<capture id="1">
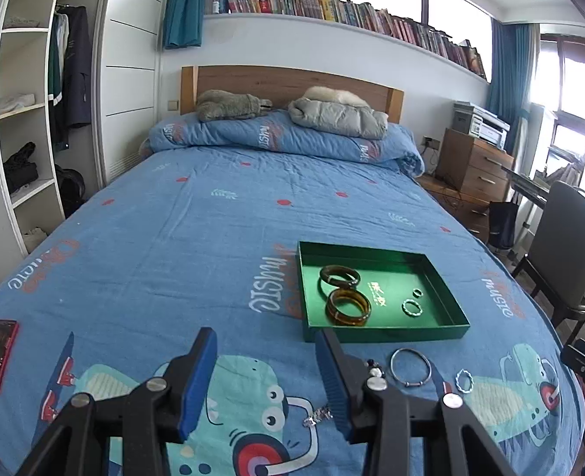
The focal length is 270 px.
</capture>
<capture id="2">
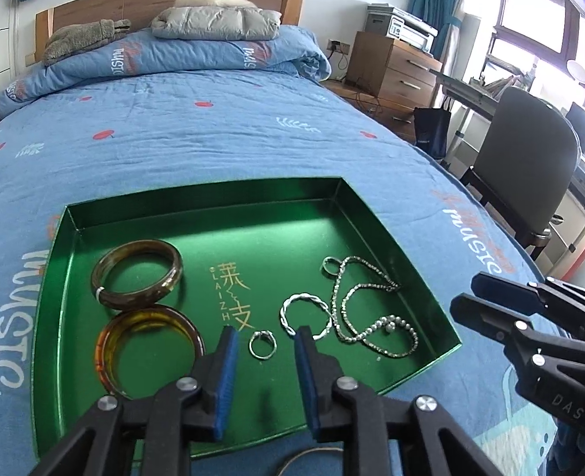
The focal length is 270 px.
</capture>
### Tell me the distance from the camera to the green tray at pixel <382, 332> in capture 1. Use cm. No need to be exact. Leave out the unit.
35

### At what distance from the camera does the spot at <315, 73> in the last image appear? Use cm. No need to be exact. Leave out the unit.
111

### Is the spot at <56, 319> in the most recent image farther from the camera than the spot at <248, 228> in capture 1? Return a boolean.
false

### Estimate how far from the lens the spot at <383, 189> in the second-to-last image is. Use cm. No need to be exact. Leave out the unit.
107

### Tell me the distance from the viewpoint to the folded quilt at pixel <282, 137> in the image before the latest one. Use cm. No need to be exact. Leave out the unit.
132

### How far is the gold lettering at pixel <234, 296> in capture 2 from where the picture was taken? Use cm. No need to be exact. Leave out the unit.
20

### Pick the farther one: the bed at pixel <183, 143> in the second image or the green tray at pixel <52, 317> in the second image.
bed

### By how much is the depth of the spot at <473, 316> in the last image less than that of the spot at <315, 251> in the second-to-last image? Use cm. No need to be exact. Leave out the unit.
41

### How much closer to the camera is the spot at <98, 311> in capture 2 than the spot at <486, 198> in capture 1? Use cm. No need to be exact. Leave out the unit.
150

